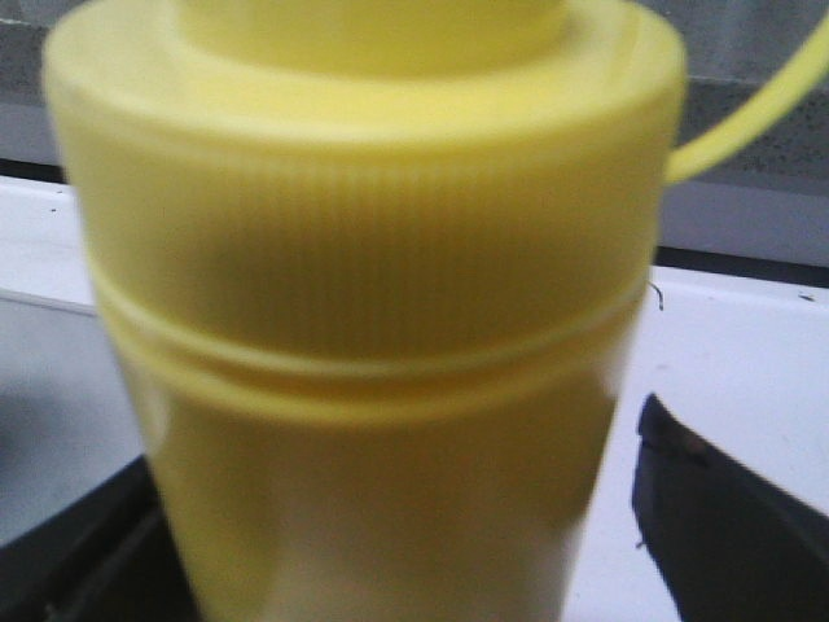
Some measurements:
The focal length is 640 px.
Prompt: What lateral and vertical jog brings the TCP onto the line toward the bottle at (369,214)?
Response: 1.1 cm to the left and 4.1 cm up

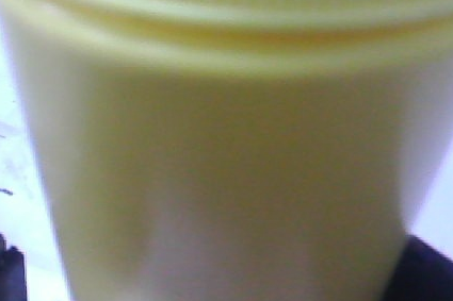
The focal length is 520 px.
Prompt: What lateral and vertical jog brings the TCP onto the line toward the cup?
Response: 0.8 cm to the right and 5.1 cm up

